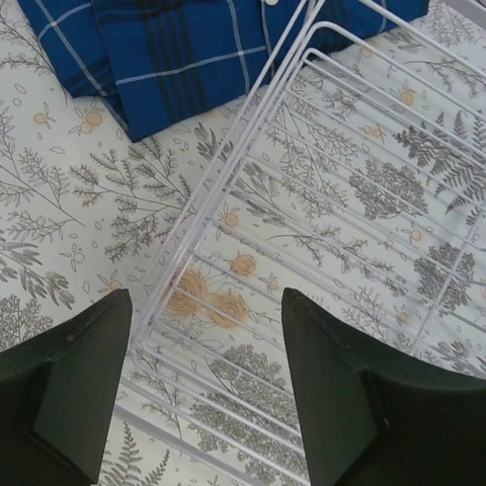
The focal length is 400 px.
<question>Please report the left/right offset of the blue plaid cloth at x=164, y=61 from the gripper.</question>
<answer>That's 3.5 cm left.</answer>
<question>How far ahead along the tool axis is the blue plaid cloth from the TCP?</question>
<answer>Roughly 23.1 cm.</answer>
